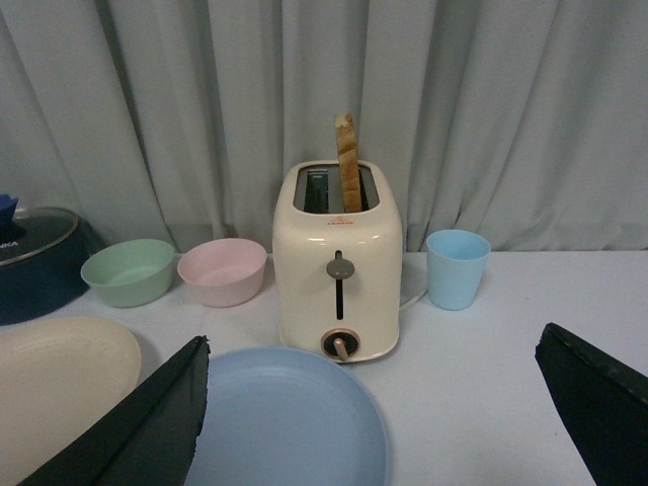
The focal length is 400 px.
how much to move the arm left or right and up or down so it lines up with the light blue plate located at (285, 419)
Reply in plain English.

Go 46 millimetres to the left and 259 millimetres down.

How much approach distance remains between the fingertips and the light blue plate located at (285, 419)? Reply in plain English.

Something like 170 millimetres.

